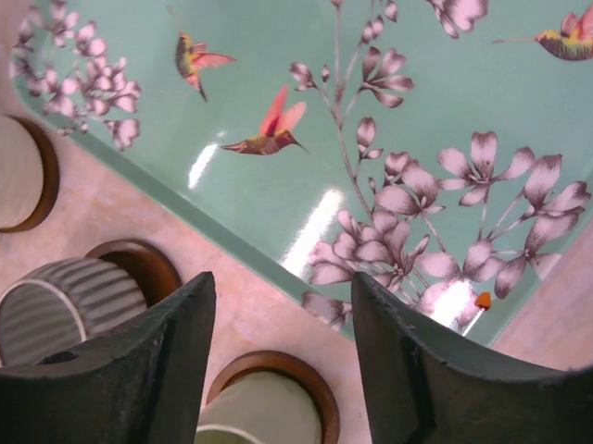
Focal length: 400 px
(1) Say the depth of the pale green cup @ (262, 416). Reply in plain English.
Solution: The estimated depth of the pale green cup @ (262, 416) from the camera is 0.244 meters.
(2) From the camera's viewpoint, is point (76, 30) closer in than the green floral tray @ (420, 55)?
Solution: No.
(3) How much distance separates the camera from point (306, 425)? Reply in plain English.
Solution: Point (306, 425) is at a depth of 0.269 meters.
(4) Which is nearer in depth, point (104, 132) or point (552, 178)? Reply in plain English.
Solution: Weighing point (104, 132) against point (552, 178) for camera distance, the nearer is point (552, 178).
